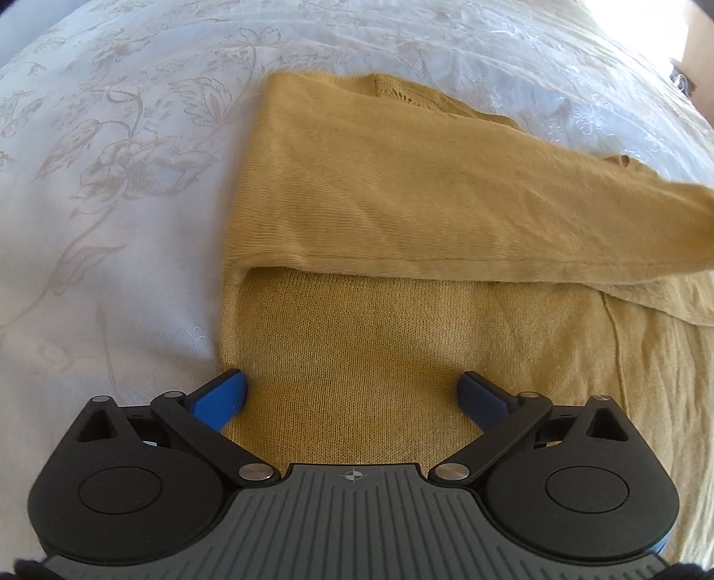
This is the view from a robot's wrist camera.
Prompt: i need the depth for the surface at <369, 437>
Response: 12.0 cm

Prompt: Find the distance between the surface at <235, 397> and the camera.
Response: 11.1 cm

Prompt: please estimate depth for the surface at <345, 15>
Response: 24.3 cm

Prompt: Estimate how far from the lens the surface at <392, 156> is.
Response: 15.9 cm

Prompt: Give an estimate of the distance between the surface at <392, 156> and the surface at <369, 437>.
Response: 13.3 cm

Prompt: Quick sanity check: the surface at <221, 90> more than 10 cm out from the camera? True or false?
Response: true

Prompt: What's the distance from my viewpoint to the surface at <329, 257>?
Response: 12.9 cm

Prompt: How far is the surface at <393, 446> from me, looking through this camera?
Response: 12.0 cm

